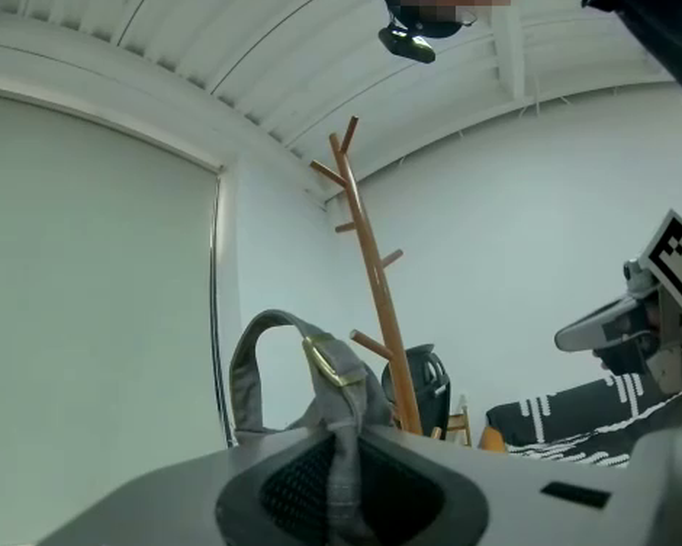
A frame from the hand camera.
* **additional distance point <501, 247> beyond the coat stand at <383, 302>:** 97.5 cm
* **point <312, 112> or point <457, 420> farther away:** point <312, 112>
* **point <199, 326> camera depth:** 101.9 cm
